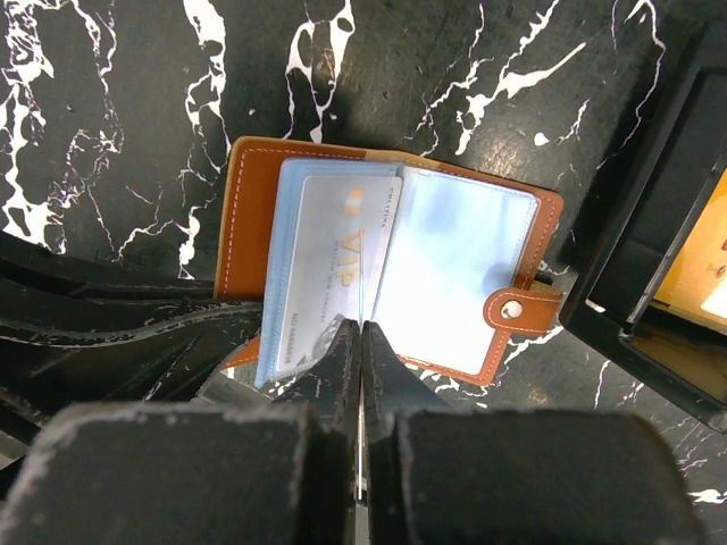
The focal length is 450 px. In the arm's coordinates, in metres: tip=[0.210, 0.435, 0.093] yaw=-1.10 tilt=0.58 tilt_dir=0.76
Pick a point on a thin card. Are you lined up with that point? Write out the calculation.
Thin card: at (347, 215)
Where the gripper would land: (391, 274)
Error right in the picture ≈ -0.013 m
Error up in the picture ≈ 0.035 m
Picture right, in the arm's axes = (cos(yaw), sin(yaw)) = (cos(-1.10), sin(-1.10)) = (0.454, -0.891)
Picture up, in the arm's axes = (-sin(yaw), cos(yaw)) = (0.891, 0.454)
Move = error right × picture right + error up × picture up = -0.013 × (0.454, -0.891) + 0.035 × (0.891, 0.454) = (0.025, 0.027) m
New position = tip + move = (0.210, 0.435) + (0.025, 0.027) = (0.235, 0.462) m
Length of the move = √(0.025² + 0.027²) = 0.037 m
Lined up (within 0.02 m)? 0.037 ≥ 0.02, so no
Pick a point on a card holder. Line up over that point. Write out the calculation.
Card holder: at (518, 309)
Where the gripper would land: (391, 274)
Error right in the picture ≈ 0.058 m
Error up in the picture ≈ -0.012 m
Picture right, in the arm's axes = (cos(yaw), sin(yaw)) = (cos(-1.10), sin(-1.10)) = (0.454, -0.891)
Picture up, in the arm's axes = (-sin(yaw), cos(yaw)) = (0.891, 0.454)
Move = error right × picture right + error up × picture up = 0.058 × (0.454, -0.891) + (-0.012) × (0.891, 0.454) = (0.016, -0.057) m
New position = tip + move = (0.210, 0.435) + (0.016, -0.057) = (0.226, 0.378) m
Length of the move = √(0.016² + (-0.057)²) = 0.059 m
Lined up before the move (within 0.02 m)? 0.059 ≥ 0.02, so no
